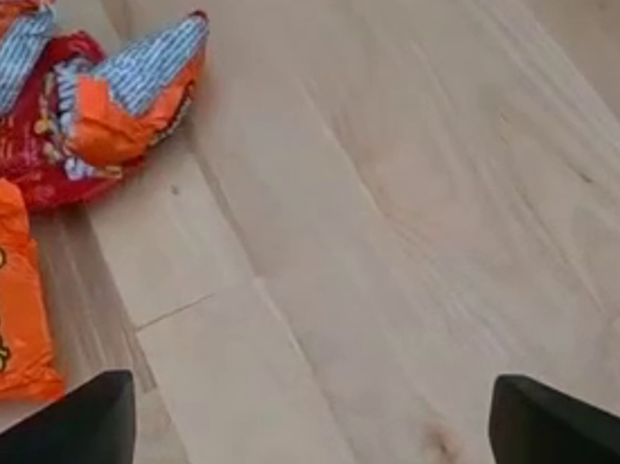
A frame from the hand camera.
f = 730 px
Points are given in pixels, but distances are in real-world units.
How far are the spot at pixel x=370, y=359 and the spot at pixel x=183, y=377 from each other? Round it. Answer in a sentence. The real-world distance between the spot at pixel x=370, y=359 and the spot at pixel x=183, y=377 is approximately 0.06 m.
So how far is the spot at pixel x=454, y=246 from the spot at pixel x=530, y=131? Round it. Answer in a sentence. The actual distance between the spot at pixel x=454, y=246 and the spot at pixel x=530, y=131 is close to 0.05 m.
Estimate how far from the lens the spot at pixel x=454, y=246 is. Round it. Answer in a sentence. The distance from the camera to the spot at pixel x=454, y=246 is 0.25 m.
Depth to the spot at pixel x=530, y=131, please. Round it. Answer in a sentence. The spot at pixel x=530, y=131 has a depth from the camera of 0.27 m.
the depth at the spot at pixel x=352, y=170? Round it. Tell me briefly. The spot at pixel x=352, y=170 sits 0.26 m from the camera.
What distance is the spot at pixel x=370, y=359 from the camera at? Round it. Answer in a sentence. The distance from the camera to the spot at pixel x=370, y=359 is 0.23 m.
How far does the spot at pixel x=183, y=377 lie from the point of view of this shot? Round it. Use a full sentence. The camera's distance to the spot at pixel x=183, y=377 comes out to 0.23 m.
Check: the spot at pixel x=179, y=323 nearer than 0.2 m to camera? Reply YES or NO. NO
